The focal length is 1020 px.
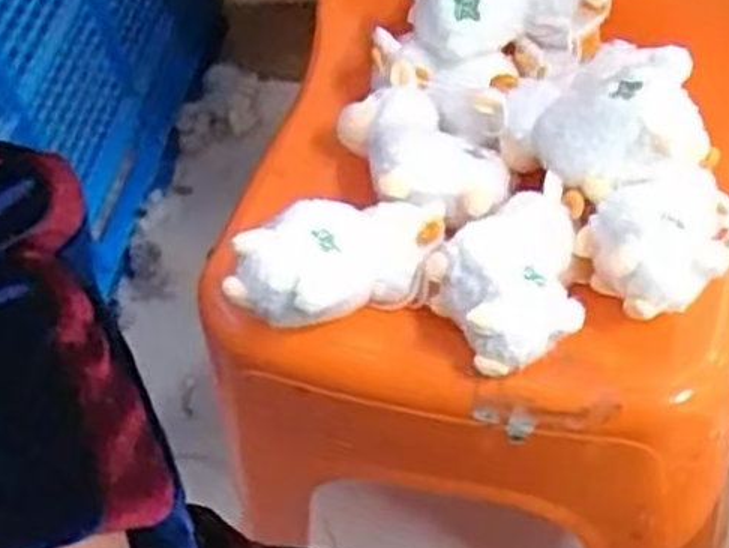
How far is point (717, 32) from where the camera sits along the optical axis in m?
0.797

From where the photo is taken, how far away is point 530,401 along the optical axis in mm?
545

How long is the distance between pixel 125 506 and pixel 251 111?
0.855 m

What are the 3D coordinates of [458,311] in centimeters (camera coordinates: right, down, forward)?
(5.1, 2.0, 54.4)

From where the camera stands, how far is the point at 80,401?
1.152ft

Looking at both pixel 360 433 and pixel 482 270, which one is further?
pixel 360 433

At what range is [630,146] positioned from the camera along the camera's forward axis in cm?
55.5

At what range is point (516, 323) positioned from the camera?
1.697 feet

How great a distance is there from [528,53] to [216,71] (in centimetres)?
59.0

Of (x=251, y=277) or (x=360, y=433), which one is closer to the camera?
(x=251, y=277)

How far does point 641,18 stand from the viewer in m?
0.825

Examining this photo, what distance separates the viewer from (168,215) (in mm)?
1032

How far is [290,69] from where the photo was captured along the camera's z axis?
4.096 feet

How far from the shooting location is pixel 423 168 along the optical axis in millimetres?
623

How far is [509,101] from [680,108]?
0.101 m

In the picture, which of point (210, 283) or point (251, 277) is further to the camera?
point (210, 283)

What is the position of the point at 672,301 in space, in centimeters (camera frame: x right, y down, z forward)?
(16.5, 1.4, 53.0)

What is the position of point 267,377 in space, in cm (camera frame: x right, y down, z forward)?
(-5.4, 5.9, 60.0)

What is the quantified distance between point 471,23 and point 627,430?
10.68 inches

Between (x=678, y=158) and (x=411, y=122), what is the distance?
0.169 m

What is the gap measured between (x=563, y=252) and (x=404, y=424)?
13.2 centimetres
